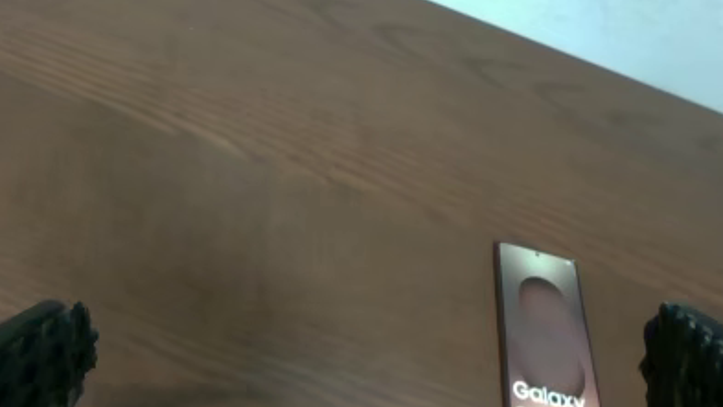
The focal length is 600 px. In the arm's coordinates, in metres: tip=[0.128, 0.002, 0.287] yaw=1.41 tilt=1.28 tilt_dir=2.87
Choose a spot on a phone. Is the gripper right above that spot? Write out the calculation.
Phone: at (550, 380)
Going straight down, the gripper lands: below the picture
Gap right in the picture ≈ 0.246 m
Gap up in the picture ≈ 0.143 m
Picture right, in the arm's axes = (cos(yaw), sin(yaw)) = (cos(1.41), sin(1.41)) = (0.160, 0.987)
Picture up, in the arm's axes = (-sin(yaw), cos(yaw)) = (-0.987, 0.160)
Move = gap right × picture right + gap up × picture up = 0.246 × (0.160, 0.987) + 0.143 × (-0.987, 0.160) = (-0.102, 0.266) m
Target = tip + move = (0.128, 0.002) + (-0.102, 0.266) = (0.026, 0.268) m
Distance to move = √((-0.102)² + 0.266²) = 0.285 m
Lined up (within 0.02 m)? 0.285 ≥ 0.02, so no
